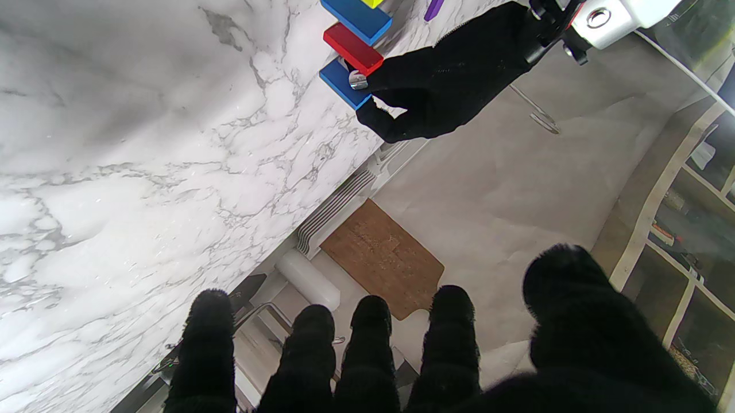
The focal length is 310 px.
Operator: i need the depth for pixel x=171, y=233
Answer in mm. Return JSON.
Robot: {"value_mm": 260}
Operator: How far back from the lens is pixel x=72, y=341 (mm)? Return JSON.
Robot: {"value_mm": 255}
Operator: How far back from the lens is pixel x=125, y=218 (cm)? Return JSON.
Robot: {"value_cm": 20}
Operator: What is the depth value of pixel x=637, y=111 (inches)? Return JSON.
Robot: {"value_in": 34}
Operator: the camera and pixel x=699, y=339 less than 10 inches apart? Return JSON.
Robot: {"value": false}
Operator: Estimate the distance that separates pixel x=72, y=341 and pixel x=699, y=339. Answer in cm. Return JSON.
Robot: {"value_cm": 110}
